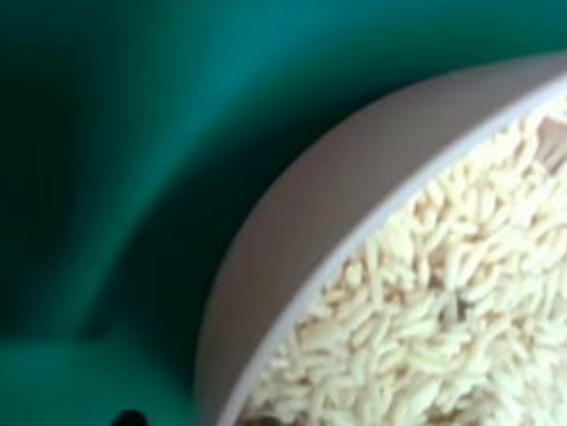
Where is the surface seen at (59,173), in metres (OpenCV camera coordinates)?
(-0.034, -0.006, 0.095)

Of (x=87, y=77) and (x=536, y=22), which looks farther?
(x=536, y=22)

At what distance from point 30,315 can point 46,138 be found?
0.097 ft

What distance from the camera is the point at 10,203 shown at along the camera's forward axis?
0.307ft

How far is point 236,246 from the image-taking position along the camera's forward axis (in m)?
0.106

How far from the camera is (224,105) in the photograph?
100 millimetres

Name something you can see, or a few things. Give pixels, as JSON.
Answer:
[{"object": "rice", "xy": [493, 322]}]

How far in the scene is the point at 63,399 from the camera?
10.6 centimetres

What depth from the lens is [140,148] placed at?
97mm

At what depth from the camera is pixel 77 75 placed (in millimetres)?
91

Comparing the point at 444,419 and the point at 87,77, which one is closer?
the point at 87,77

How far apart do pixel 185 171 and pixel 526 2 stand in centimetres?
6.2

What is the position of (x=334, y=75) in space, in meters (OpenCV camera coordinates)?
(0.008, -0.022, 0.104)

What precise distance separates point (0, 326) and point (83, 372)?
0.65 inches

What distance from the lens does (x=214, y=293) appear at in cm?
10.7

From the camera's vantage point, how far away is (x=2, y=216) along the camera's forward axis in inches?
3.69
